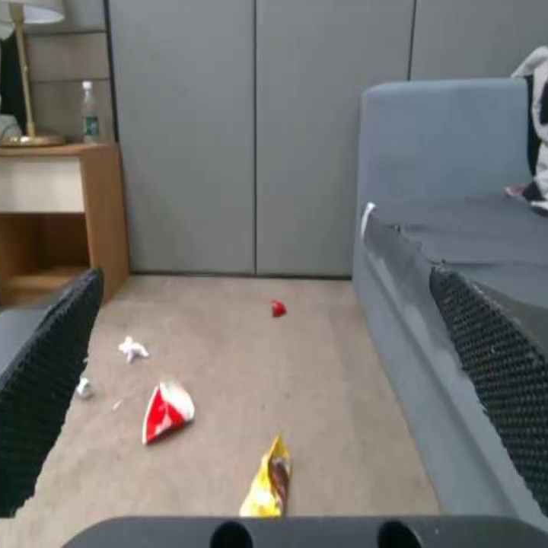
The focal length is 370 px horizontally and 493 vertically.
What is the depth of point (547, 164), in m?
1.075
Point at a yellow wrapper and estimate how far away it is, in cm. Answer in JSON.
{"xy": [269, 480], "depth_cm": 65.0}
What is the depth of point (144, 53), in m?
1.355
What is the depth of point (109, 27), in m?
1.349
